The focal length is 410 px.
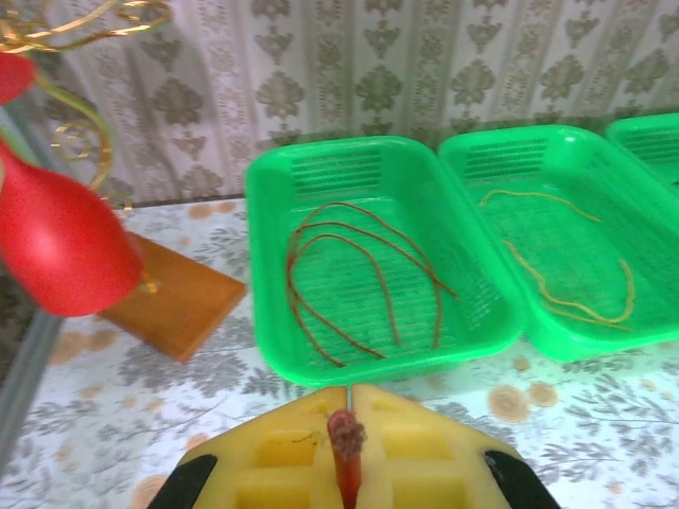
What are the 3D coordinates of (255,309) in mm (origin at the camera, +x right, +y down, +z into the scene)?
(-85, 52, 401)

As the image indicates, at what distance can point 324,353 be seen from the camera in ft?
1.541

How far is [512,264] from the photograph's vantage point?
439 millimetres

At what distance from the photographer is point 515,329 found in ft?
1.262

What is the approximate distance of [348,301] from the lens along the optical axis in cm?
52.4

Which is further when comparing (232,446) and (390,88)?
(390,88)

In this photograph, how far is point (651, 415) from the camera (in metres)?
0.426

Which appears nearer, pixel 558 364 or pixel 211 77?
pixel 558 364

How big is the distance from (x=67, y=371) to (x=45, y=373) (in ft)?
0.082

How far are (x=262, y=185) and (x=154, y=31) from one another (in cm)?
22.6

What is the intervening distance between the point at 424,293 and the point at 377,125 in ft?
0.901

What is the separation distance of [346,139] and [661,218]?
43.0cm

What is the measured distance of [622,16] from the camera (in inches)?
22.36

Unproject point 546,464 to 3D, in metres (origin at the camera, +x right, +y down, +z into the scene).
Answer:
(0.196, 0.201, 0.393)

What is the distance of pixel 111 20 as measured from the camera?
0.488m

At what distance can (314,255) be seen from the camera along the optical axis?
579 millimetres

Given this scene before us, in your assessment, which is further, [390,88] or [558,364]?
[390,88]

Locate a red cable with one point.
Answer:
[345, 439]
